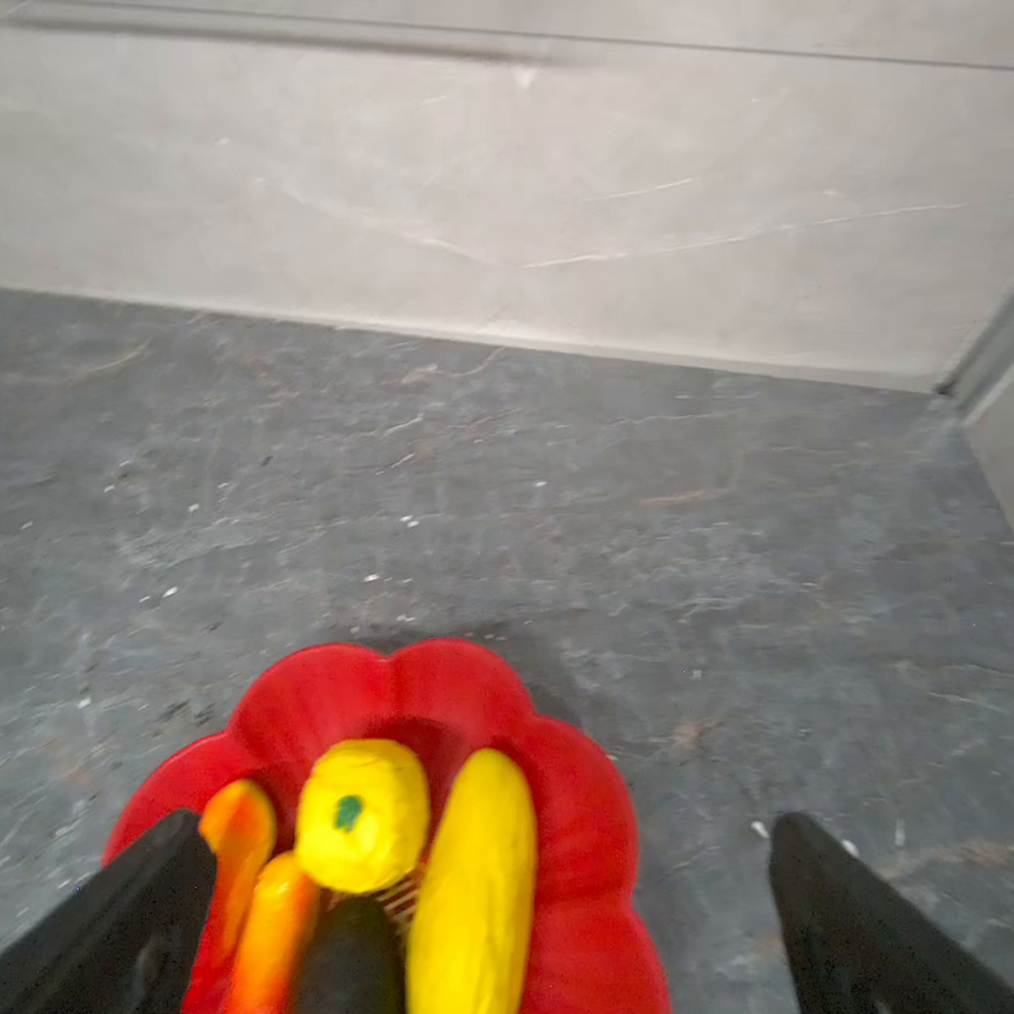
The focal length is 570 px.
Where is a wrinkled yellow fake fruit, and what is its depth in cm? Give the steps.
Pixel: (362, 806)
Edges: (298, 809), (428, 822)
Span in the image = √((428 - 298)² + (822 - 809)²) = 131 px
True span ≈ 5.9 cm
Distance = focal length × true span / span in the image = 570 × 5.9 / 131 = 25.7 cm
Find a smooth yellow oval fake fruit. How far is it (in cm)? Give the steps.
Pixel: (475, 905)
Edges: (423, 881), (532, 895)
Span in the image = √((532 - 423)² + (895 - 881)²) = 110 px
True span ≈ 4.9 cm
Distance = focal length × true span / span in the image = 570 × 4.9 / 110 = 25.4 cm
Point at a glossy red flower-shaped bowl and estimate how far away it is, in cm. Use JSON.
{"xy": [435, 696], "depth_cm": 32.2}
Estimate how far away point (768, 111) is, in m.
0.427
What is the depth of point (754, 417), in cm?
51.7
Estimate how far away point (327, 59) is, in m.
0.438
